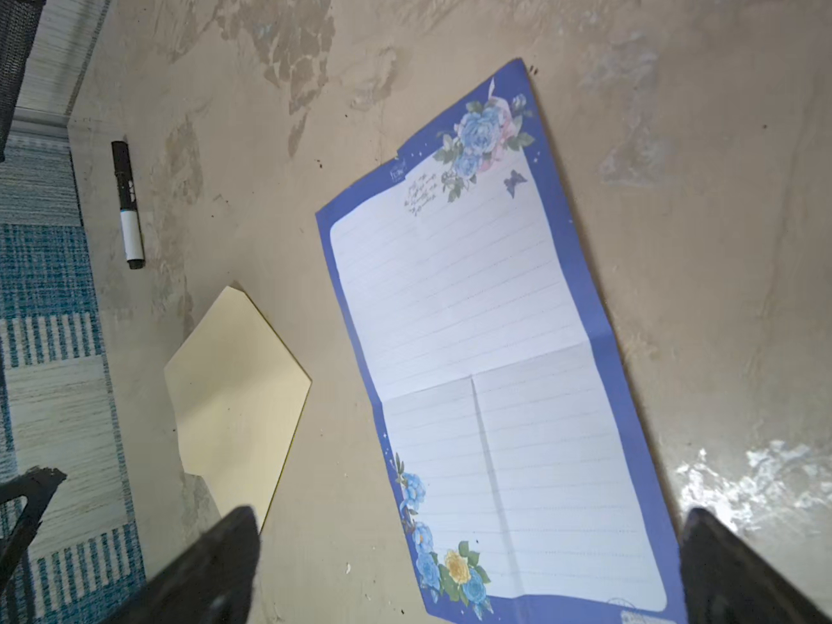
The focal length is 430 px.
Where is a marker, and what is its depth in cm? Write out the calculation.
Location: (130, 223)
Edge pixels: (117, 141), (136, 269)
Span in the image = √((136 − 117)² + (269 − 141)²) = 129 px
Actual span ≈ 14.9 cm
Distance from the camera = focal length × actual span / span in the image = 430 × 14.9 / 129 = 49.7 cm
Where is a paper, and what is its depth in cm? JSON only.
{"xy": [531, 506], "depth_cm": 21.8}
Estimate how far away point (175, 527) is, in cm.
53.3
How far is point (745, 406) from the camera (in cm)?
16.1
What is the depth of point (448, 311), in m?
0.243
